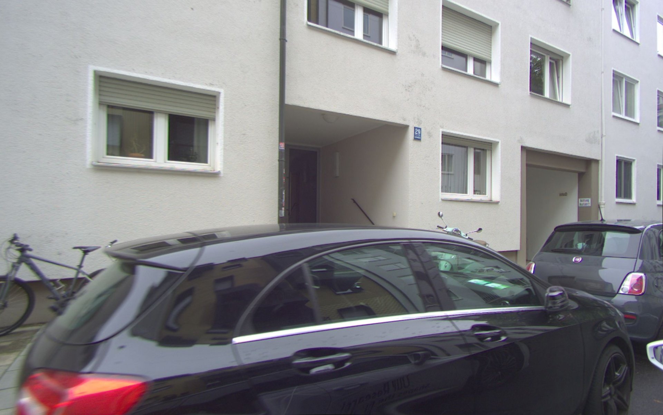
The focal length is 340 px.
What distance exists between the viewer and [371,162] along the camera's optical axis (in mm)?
8075

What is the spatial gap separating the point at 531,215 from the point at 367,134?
7783mm

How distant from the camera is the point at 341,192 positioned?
9.24 m

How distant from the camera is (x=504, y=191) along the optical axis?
28.0 ft

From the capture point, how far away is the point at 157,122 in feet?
16.3

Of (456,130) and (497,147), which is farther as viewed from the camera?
(497,147)

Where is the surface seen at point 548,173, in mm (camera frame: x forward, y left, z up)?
(11815, -7461, 1220)

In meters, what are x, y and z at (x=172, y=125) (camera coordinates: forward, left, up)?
(7.56, 3.60, 1.80)

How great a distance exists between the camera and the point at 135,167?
463cm

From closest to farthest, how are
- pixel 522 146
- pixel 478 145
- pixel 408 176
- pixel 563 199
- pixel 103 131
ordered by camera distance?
pixel 103 131
pixel 408 176
pixel 478 145
pixel 522 146
pixel 563 199

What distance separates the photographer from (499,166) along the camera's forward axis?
8.45 metres

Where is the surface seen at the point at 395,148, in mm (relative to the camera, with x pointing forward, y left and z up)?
(7235, -1318, 1251)

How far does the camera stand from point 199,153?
5.43m

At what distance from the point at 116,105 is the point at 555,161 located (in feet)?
36.1

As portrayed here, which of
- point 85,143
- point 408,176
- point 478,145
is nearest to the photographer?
point 85,143

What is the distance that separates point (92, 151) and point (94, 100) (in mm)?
661

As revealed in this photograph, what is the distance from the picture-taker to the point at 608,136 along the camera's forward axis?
11362 mm

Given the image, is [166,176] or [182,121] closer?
[166,176]

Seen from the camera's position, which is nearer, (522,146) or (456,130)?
(456,130)

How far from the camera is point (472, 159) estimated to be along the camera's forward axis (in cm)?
885

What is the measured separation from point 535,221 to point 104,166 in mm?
12873

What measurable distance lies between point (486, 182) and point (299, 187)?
593 centimetres

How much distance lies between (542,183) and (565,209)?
117 centimetres
